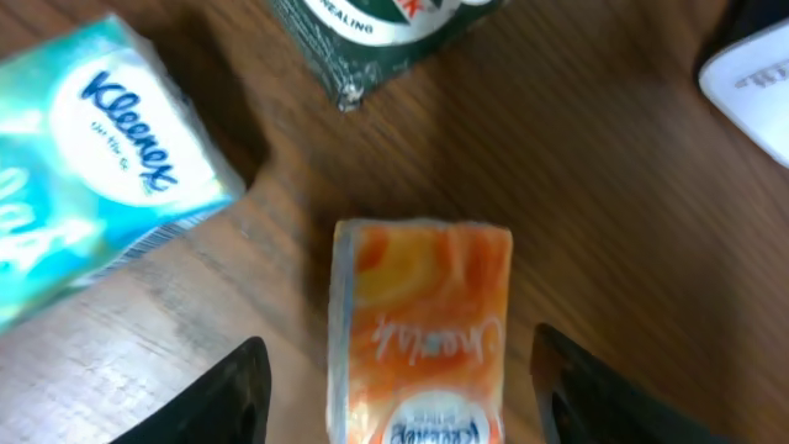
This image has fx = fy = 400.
(1) gap between jaw tips and the teal tissue pack at pixel (91, 160)?
[A] 0.023 m
[B] 0.012 m
[C] 0.044 m
[D] 0.084 m
Solution: [D]
(2) Alignment to the green box at pixel (384, 30), two components please: lateral and vertical.
[A] 0.002 m to the left, 0.073 m up
[B] 0.002 m to the left, 0.073 m down
Solution: [A]
(3) From this vantage point, how far off is the green box at pixel (384, 30)?
[A] 0.066 m
[B] 0.114 m
Solution: [B]
